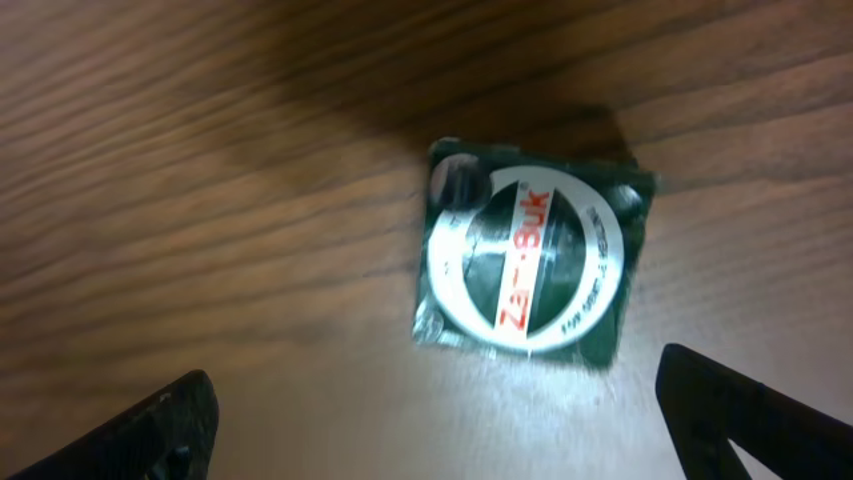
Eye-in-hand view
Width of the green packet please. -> Close to 0.059 m.
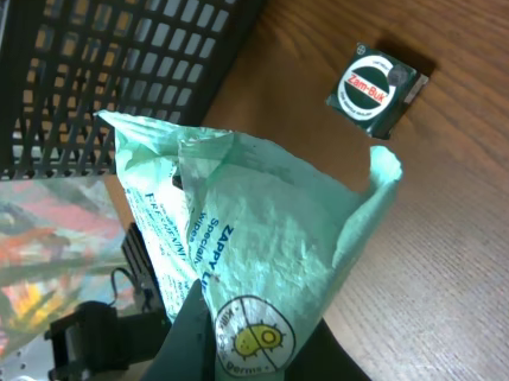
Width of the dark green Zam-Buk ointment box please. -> Close to 0.062 m.
